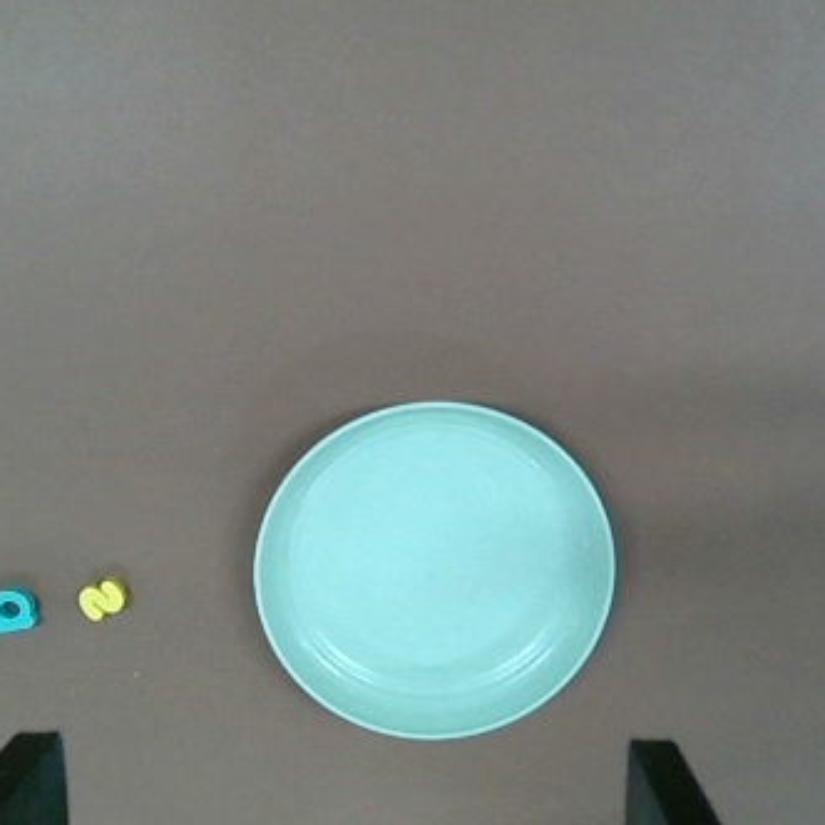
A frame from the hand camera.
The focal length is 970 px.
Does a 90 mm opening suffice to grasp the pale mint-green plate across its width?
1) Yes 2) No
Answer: 2
